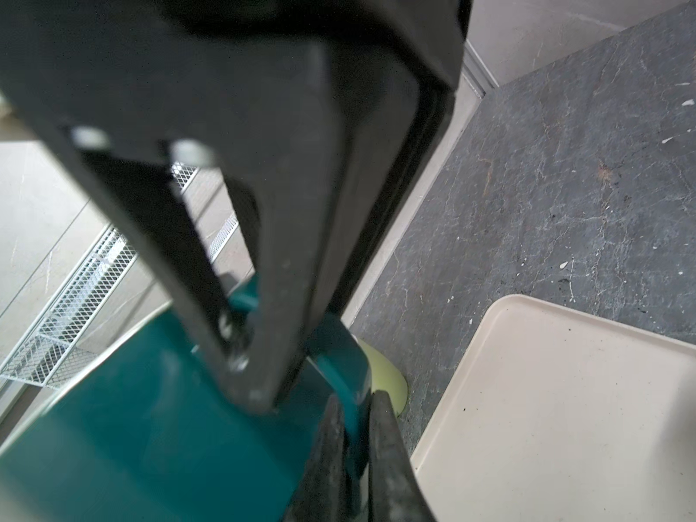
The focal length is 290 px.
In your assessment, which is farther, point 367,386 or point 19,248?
point 19,248

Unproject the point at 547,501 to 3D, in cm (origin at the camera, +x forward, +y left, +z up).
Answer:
(23.5, -16.0, -17.9)

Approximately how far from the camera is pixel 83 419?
0.210ft

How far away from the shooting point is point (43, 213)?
1.454ft

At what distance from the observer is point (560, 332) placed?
285mm

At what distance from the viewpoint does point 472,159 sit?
0.566 metres

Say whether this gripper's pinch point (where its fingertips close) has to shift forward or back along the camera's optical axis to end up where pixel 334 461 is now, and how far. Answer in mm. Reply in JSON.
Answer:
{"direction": "back", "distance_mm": 28}

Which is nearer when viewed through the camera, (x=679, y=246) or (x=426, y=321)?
(x=679, y=246)

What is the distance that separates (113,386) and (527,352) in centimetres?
34.0

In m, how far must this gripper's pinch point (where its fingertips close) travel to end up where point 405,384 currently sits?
0.341

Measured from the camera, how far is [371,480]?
69 millimetres

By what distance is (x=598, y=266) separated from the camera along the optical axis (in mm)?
289

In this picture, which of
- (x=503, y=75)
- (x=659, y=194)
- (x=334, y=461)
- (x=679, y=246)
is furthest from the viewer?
(x=503, y=75)

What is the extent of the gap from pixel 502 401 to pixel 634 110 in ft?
1.207

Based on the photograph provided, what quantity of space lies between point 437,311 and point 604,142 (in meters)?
0.297

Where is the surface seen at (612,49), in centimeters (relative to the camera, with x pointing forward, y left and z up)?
(41.6, -40.5, 30.2)

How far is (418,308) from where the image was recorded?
47.5cm

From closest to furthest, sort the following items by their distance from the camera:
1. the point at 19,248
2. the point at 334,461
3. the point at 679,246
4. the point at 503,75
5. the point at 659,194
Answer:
the point at 334,461 → the point at 679,246 → the point at 659,194 → the point at 19,248 → the point at 503,75

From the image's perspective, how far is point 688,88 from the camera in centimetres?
30.1

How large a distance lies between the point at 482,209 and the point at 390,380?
29.4 centimetres

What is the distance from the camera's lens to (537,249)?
35.6 centimetres

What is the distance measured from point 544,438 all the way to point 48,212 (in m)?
0.676

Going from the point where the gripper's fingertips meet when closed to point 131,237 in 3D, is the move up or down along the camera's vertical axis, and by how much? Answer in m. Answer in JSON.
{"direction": "up", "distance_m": 0.051}

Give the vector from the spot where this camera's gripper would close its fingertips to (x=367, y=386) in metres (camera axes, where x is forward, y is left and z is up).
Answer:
(-0.016, -0.002, 0.015)

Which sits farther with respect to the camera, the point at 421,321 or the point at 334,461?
the point at 421,321

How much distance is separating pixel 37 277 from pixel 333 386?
590 millimetres

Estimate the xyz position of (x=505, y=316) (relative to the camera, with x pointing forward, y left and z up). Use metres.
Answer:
(0.341, -0.187, -0.061)
